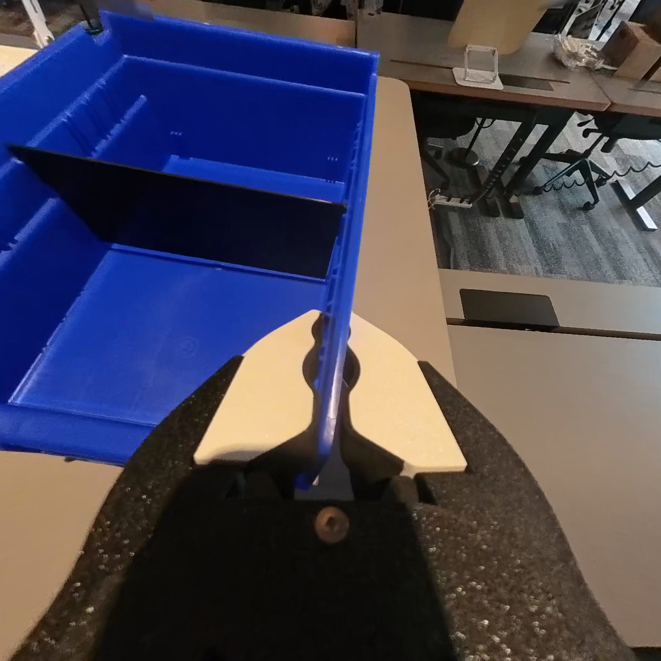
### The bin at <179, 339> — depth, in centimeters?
20.3 centimeters

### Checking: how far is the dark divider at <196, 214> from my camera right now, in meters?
0.188 meters

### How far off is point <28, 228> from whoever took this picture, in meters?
0.174 meters

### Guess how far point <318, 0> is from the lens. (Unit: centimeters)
283.8 centimeters

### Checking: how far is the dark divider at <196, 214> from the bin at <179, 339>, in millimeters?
89 millimeters

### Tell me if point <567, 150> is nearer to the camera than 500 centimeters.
Yes

